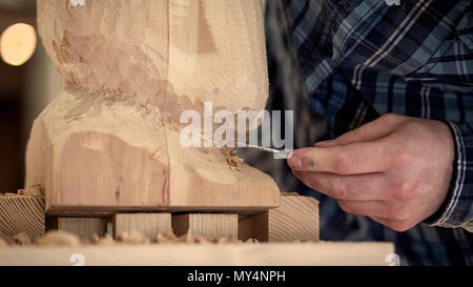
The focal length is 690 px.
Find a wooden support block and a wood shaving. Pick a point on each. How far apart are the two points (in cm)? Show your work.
Wooden support block: at (284, 221), depth ≈ 62.2 cm
Wood shaving: at (59, 239), depth ≈ 48.8 cm
Gap in the image plane ≈ 16.9 cm
Depth gap = 62.2 - 48.8 = 13.4 cm
Distance = √(gap in the image plane² + depth gap²) = √(16.9² + 13.4²) = 21.6 cm
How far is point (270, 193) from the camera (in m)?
0.599
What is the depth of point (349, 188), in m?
0.664
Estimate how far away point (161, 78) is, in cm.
61.9
